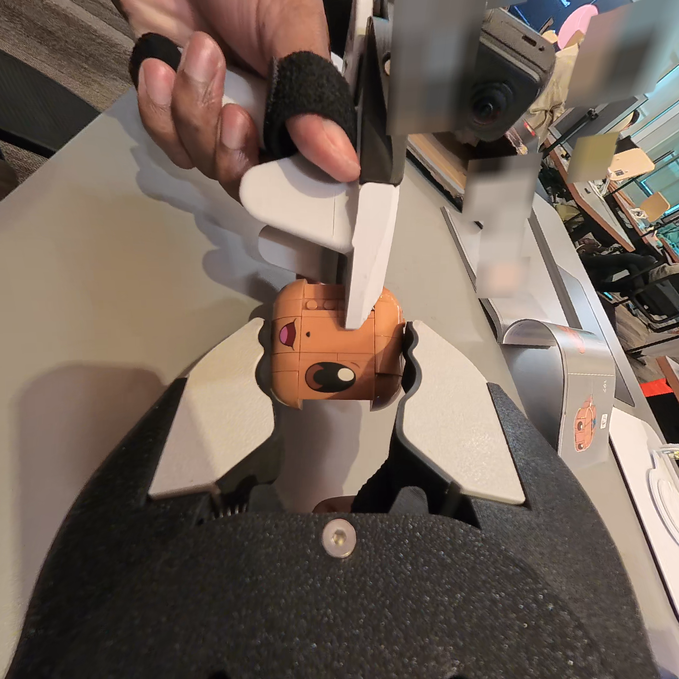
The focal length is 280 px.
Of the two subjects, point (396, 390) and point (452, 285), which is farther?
point (452, 285)

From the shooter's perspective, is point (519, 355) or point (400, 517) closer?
point (400, 517)

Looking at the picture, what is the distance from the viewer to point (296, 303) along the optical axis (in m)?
0.124

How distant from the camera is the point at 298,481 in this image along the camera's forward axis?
0.146m

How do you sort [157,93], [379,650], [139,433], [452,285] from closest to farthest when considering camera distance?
[379,650]
[139,433]
[157,93]
[452,285]

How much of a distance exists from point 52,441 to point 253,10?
18.1 centimetres

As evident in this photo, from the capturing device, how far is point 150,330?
140 millimetres

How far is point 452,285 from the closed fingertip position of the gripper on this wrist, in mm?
207

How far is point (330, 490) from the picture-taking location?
152 millimetres

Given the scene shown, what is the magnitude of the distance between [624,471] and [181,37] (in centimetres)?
52.1

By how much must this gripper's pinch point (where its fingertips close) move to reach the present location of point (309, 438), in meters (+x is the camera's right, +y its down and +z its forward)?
(-0.016, 0.064, 0.014)

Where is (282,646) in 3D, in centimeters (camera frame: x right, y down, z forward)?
(-0.8, 4.2, 3.9)

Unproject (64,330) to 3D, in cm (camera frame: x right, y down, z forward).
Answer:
(-11.9, -0.4, 12.3)

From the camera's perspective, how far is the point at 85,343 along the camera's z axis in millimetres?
125

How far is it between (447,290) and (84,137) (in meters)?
0.299

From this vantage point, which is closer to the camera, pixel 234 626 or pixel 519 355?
pixel 234 626

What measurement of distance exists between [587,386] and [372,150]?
30.8 centimetres

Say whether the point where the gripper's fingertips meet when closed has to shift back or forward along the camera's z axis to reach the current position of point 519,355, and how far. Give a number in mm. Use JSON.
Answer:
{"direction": "forward", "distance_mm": 172}

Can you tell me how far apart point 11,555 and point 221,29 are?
8.27 inches

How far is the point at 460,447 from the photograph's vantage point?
0.231ft

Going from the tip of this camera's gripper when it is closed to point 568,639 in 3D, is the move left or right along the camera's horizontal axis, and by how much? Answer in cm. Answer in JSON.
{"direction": "right", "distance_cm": 3.3}

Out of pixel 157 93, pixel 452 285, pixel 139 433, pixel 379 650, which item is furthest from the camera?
pixel 452 285

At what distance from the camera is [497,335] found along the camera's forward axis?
304 millimetres

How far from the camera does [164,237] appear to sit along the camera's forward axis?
0.164 m

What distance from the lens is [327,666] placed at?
3.7cm

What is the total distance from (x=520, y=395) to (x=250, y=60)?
32.4 cm

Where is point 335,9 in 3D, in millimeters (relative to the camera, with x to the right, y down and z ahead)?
(-2, -152, 131)
